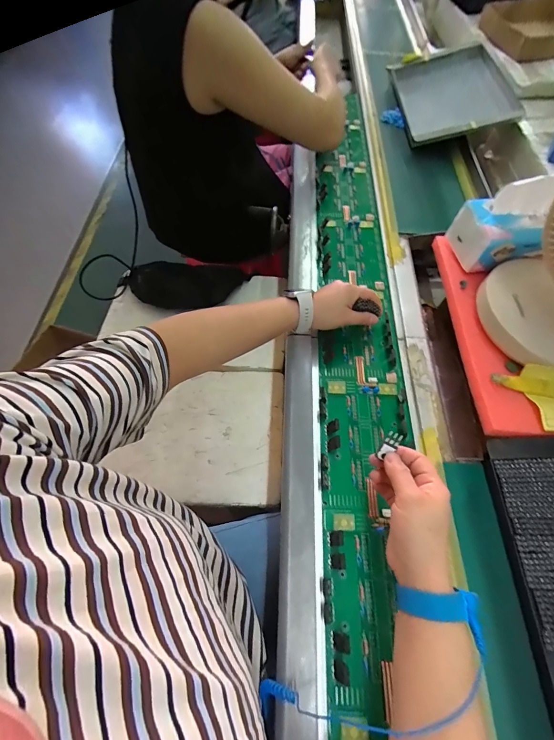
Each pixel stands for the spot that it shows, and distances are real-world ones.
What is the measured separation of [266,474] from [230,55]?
65.5 centimetres

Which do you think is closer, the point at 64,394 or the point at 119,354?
the point at 64,394

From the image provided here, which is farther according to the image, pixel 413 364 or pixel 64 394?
pixel 413 364

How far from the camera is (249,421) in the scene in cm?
69.5

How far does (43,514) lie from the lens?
21.8 centimetres

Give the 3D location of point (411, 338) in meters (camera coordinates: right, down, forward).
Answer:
(0.206, -0.048, 0.517)

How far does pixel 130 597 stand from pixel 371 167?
850 millimetres

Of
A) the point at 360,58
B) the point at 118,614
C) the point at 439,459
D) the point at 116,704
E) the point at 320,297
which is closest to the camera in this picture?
the point at 116,704

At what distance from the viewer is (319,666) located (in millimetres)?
335

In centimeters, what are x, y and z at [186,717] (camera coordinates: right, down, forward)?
(-5.5, 21.1, 20.6)

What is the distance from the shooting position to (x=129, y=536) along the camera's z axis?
0.836ft

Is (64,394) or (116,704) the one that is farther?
(64,394)

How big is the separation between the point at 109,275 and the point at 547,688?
3.180ft

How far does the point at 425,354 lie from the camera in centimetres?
50.6

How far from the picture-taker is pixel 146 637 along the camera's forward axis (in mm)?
221

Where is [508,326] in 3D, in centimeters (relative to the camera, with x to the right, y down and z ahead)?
(30.1, -5.6, 44.1)

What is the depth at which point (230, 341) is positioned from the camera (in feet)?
1.409

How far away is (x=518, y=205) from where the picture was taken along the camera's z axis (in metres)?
0.480

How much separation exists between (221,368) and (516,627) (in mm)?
615

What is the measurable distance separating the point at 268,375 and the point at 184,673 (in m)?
0.560

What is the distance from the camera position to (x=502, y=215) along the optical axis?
49.3 centimetres

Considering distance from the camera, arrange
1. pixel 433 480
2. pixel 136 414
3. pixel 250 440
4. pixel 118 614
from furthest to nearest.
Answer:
1. pixel 250 440
2. pixel 136 414
3. pixel 433 480
4. pixel 118 614

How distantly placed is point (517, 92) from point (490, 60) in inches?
7.10
